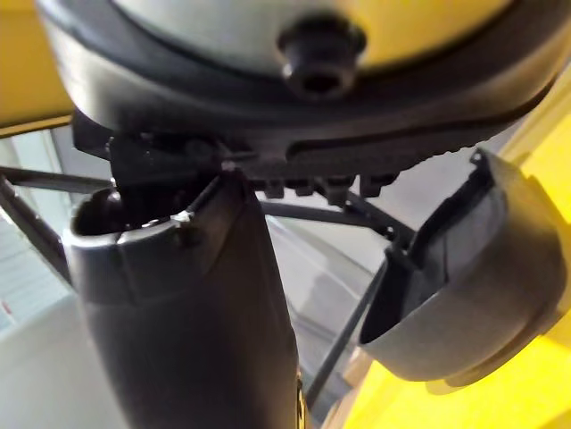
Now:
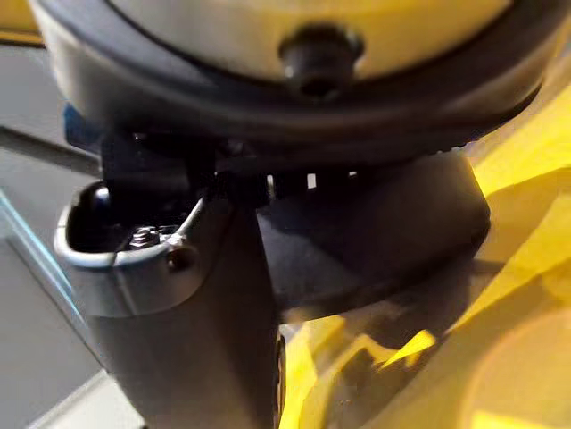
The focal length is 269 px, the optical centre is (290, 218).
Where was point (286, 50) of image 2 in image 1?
on the gripper
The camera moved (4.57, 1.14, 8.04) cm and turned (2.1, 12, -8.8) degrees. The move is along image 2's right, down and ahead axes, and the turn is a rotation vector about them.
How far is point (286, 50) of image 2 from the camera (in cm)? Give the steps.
Match in image 1: it moves with the camera, so can't triangulate
Estimated depth ≈ 4.4 cm
